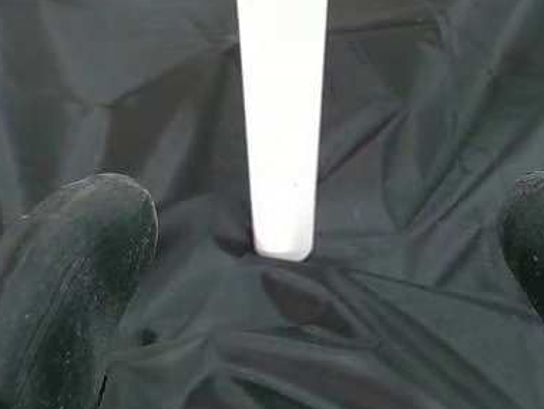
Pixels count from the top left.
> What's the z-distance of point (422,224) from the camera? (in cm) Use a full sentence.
The distance between the camera and point (422,224) comes out to 20.4 cm.
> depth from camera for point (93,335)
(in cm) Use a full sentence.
Relative to the camera, point (93,335) sits at a depth of 7.4 cm.
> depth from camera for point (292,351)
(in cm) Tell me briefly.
Point (292,351) appears at a camera distance of 17.0 cm.
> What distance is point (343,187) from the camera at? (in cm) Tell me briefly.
Point (343,187) has a depth from the camera of 21.8 cm.
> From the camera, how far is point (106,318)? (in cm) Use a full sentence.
Seen from the camera, point (106,318) lies at a depth of 7.8 cm.
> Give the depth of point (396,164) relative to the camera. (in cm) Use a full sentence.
The distance between the camera and point (396,164) comes out to 22.3 cm.
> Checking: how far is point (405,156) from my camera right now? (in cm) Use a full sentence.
The distance between the camera and point (405,156) comes out to 22.6 cm.
